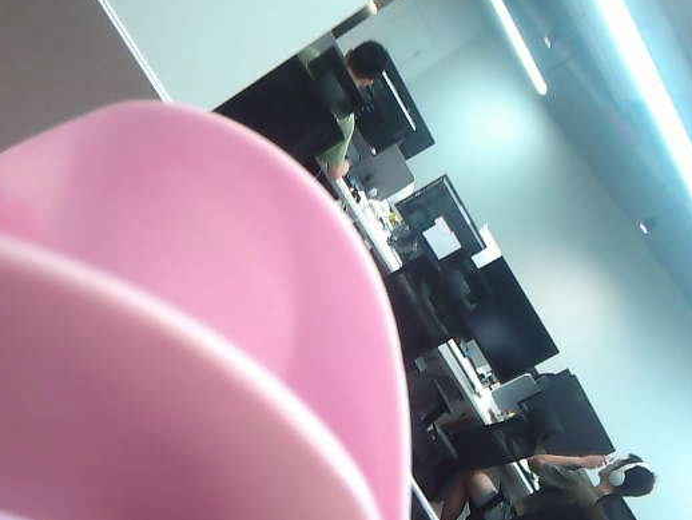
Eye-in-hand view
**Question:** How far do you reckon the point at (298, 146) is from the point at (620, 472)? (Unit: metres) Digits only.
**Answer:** 2.353

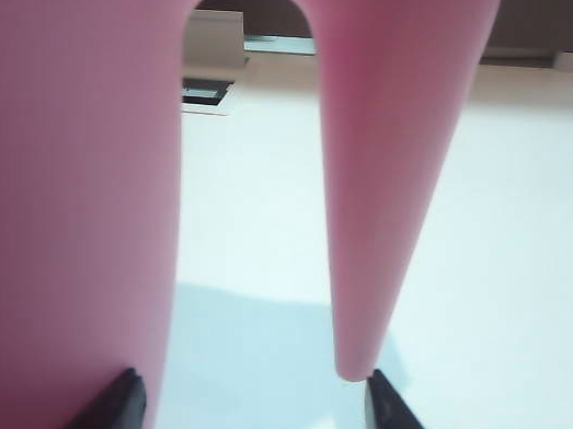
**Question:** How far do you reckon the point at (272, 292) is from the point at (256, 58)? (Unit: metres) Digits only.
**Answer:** 0.348

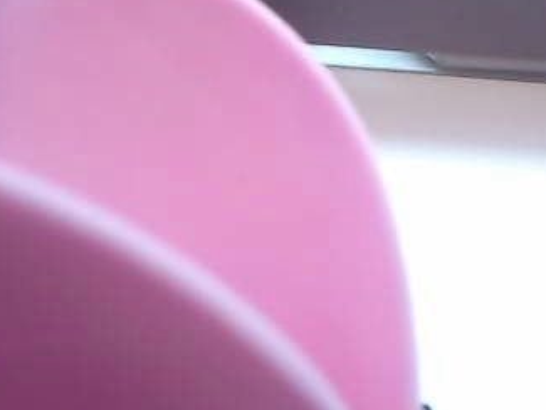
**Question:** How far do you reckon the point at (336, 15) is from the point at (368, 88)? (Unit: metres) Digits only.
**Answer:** 0.058

